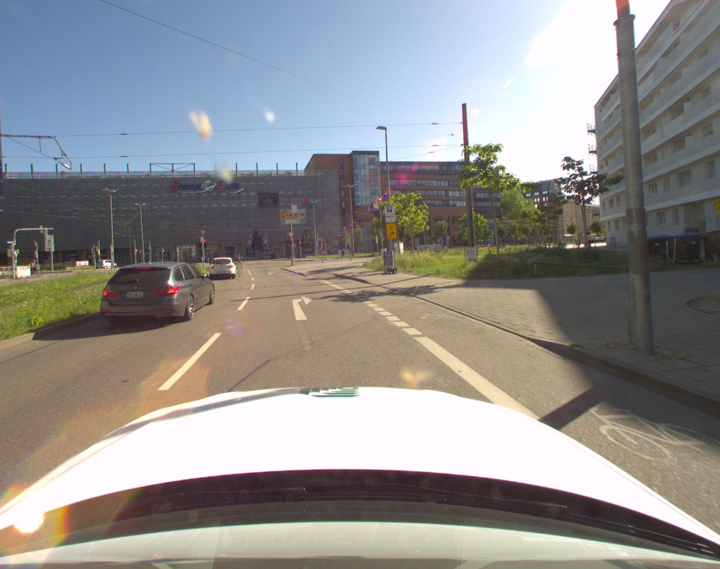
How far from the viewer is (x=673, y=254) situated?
17.2 meters

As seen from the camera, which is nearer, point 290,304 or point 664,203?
point 290,304

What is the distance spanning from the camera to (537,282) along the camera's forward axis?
13.0 meters

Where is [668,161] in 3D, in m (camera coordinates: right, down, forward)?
(27.44, -11.04, 34.78)

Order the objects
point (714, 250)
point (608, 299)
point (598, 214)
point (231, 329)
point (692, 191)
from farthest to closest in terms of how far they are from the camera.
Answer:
point (598, 214) → point (692, 191) → point (714, 250) → point (608, 299) → point (231, 329)

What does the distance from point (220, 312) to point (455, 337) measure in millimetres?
6156

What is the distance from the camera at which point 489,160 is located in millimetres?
16020

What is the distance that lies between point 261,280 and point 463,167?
12.3m

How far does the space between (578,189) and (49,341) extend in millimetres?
24815

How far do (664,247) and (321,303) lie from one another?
51.8 feet

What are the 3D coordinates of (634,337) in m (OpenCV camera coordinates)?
(3.51, 0.64, 5.20)

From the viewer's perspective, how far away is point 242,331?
7091 millimetres

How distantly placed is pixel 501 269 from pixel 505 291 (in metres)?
5.27

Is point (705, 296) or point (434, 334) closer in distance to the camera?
point (434, 334)

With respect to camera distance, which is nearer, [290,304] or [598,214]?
[290,304]

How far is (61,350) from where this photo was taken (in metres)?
5.81

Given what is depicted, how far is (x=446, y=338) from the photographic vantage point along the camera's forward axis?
6446 mm

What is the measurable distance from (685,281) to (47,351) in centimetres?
1534

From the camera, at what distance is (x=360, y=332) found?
686 centimetres

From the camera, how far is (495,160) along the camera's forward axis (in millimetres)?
15957

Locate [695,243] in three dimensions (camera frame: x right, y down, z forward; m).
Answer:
(13.95, -1.78, 16.71)

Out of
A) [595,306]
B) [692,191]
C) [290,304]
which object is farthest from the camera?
[692,191]

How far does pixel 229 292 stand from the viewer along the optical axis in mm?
14669
